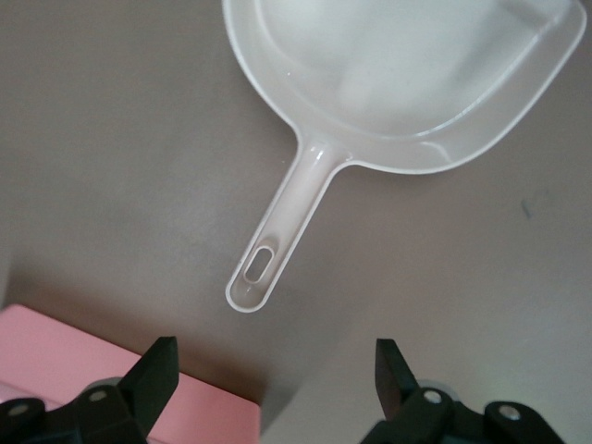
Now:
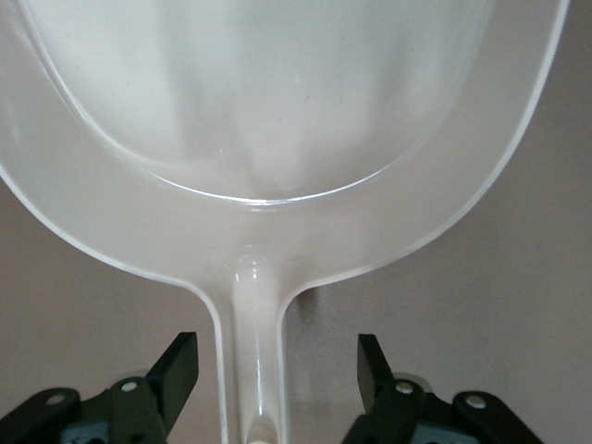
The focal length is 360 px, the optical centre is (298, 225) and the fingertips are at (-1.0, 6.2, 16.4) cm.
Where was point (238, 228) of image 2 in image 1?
[314, 119]
